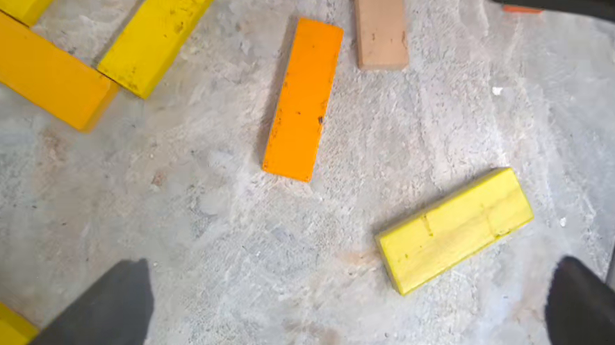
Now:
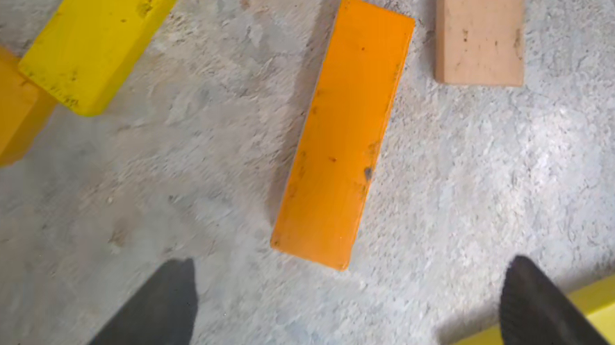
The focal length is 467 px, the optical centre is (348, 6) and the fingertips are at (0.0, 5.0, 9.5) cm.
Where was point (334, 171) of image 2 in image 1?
[300, 120]
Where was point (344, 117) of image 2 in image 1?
[304, 87]
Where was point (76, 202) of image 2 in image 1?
[128, 158]
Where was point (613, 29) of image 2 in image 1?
[461, 34]
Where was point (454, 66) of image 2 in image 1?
[368, 54]
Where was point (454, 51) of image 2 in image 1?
[367, 46]
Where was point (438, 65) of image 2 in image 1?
[359, 56]
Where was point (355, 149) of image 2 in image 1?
[312, 105]
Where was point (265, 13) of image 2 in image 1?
[251, 33]
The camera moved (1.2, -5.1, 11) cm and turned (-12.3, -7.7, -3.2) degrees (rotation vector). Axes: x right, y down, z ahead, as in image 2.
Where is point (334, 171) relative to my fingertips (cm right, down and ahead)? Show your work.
Match in image 1: (300, 120)
Lens distortion: small
Without the rotation = (300, 120) rotated by (12.3, 7.7, 3.2) degrees = (360, 16)
Shift in y = 16 - 171 = -155 px
Pixels from centre = 16 - 6 = 10 px
Depth = (focal length × move down - pixels from centre × move ahead) / shift = (467 × (-5.1) - 10 × 11) / (-155) = (-2381.7 - 110) / (-155) = -2491.7 / (-155) = 16.1 cm
Right of the camera ≈ -0.5 cm
Down from the camera ≈ 5.3 cm
Offset = (right, down, depth) - fingertips = (-0.5, 5.3, 16.1) - (0.0, 5.0, 9.5) = (-0.5, 0.3, 6.6) cm
Would closing now pinch that exact spot? no
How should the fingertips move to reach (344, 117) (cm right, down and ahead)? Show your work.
Match in image 1: (304, 87)
Lens distortion: small
Without the rotation = (304, 87) rotated by (12.3, 7.7, 3.2) degrees = (366, -15)
Shift in y = -15 - 117 = -132 px
Pixels from centre = -15 - 6 = -21 px
Depth = (focal length × move down - pixels from centre × move ahead) / shift = (467 × (-5.1) - (-21) × 11) / (-132) = (-2381.7 - (-231)) / (-132) = -2150.7 / (-132) = 16.3 cm
Right of the camera ≈ -0.1 cm
Down from the camera ≈ 3.6 cm
Offset = (right, down, depth) - fingertips = (-0.1, 3.6, 16.3) - (0.0, 5.0, 9.5) = (-0.1, -1.4, 6.8) cm
Would closing now pinch that exact spot? no
